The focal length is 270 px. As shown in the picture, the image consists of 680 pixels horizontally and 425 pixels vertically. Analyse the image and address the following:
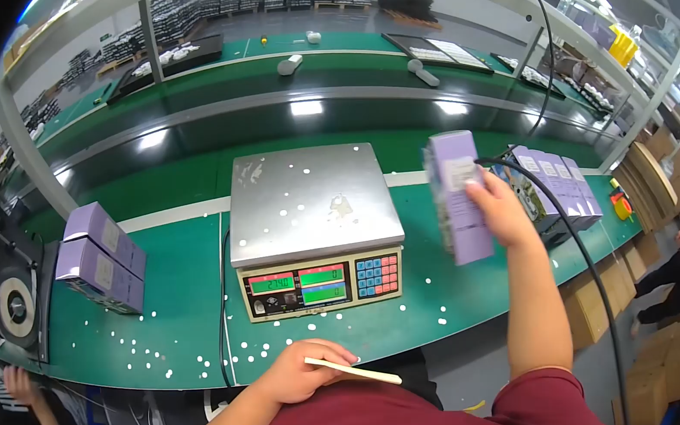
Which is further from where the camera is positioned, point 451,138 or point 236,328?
point 236,328

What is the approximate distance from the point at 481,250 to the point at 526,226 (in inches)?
3.18

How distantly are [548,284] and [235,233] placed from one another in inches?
19.07

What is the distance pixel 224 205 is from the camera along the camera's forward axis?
53.0cm

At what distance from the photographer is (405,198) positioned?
58.6cm

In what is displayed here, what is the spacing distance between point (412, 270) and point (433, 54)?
1.158 meters

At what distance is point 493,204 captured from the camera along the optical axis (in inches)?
12.81

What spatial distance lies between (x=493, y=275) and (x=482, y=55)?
1.574 metres

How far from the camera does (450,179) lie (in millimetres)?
358

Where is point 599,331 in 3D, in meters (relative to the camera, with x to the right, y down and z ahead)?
(1.111, 0.486, 0.636)

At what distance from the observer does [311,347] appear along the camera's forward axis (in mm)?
330

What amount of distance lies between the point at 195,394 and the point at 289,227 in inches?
19.88

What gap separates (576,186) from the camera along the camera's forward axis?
0.462 m

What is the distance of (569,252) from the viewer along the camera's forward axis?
54.1cm

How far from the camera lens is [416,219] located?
1.830 feet

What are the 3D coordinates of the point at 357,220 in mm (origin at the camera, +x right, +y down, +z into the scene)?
(27, 12, 426)

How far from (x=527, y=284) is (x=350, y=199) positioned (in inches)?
12.42

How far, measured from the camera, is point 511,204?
0.321 metres

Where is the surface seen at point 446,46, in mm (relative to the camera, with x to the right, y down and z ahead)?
(585, -987, 1238)
